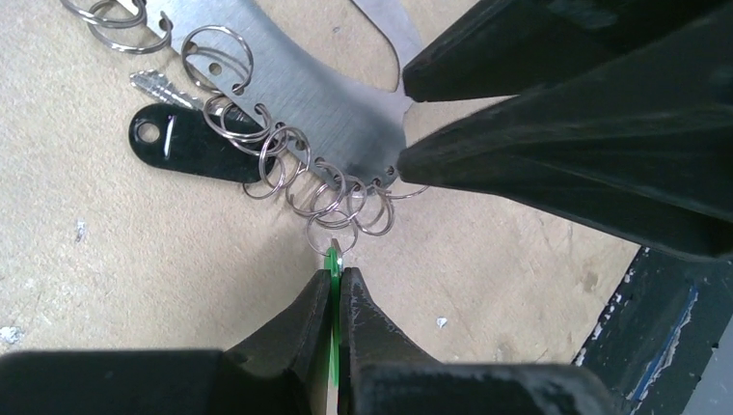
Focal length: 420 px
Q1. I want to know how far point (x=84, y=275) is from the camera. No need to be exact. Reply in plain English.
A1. Close to 13 cm.

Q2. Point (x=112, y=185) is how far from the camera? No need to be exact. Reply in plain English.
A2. The depth is 13 cm.

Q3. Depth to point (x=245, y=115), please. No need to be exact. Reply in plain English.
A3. Close to 15 cm.

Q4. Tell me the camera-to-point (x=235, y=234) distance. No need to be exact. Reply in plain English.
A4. Its depth is about 15 cm.

